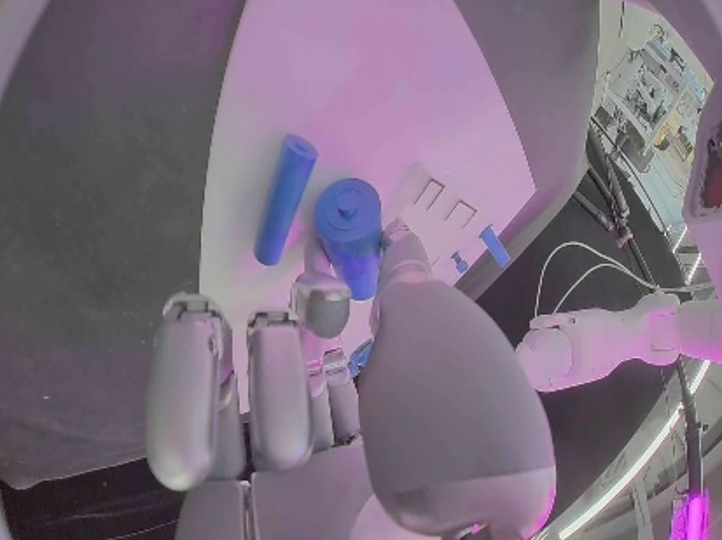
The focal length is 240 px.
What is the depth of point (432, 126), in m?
0.118
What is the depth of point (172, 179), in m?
0.068
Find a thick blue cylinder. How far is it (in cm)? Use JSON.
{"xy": [294, 165], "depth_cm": 7.8}
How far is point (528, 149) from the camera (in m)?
0.197
